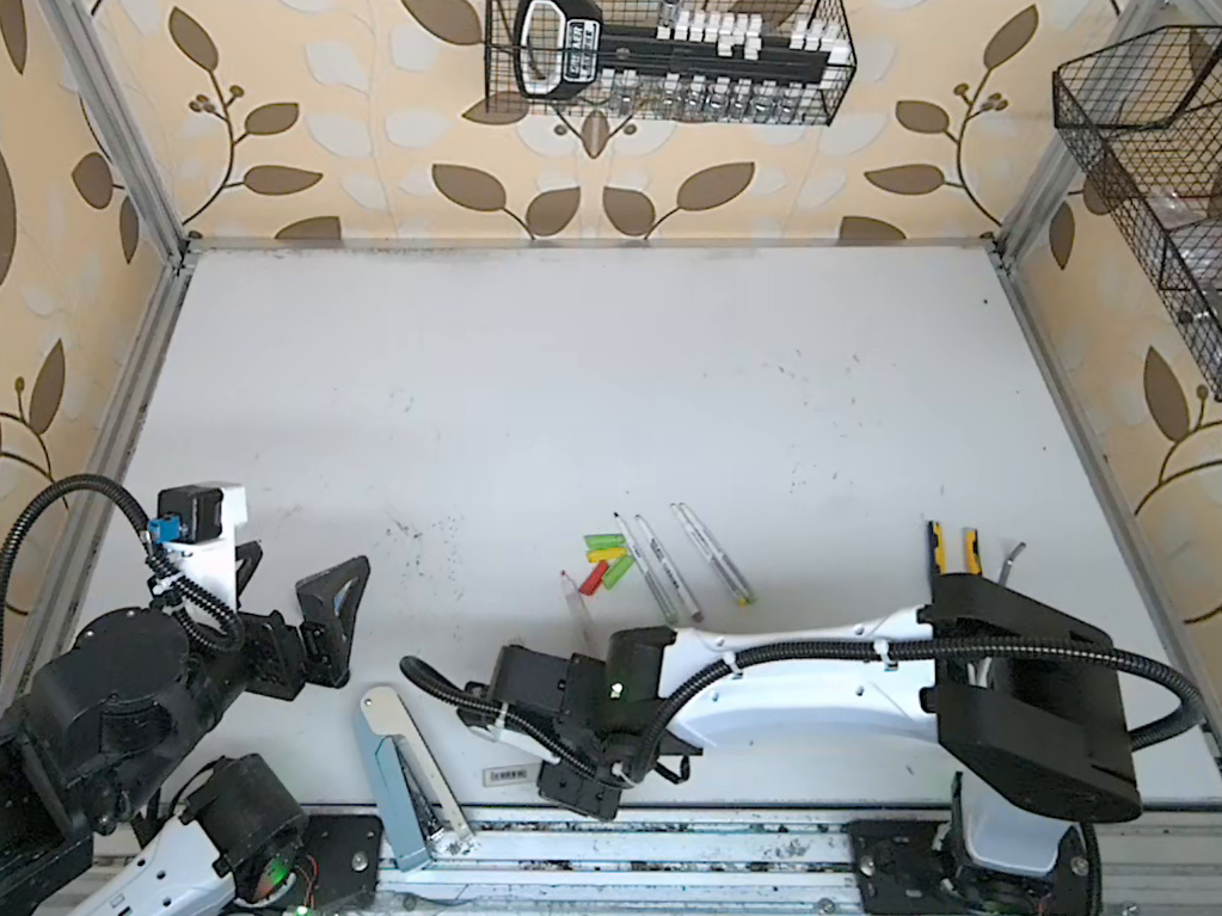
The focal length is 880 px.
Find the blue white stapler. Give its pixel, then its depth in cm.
(424, 821), 75.3 cm
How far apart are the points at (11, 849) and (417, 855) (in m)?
0.40
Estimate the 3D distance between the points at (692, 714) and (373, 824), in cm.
38.0
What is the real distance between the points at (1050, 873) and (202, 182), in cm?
117.4
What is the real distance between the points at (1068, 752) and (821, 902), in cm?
39.9
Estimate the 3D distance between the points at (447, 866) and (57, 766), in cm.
43.1
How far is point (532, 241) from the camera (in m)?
1.28
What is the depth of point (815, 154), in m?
1.16
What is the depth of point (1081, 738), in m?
0.44
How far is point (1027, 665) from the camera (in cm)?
48.0
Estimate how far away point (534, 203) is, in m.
1.23
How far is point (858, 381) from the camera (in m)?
1.09
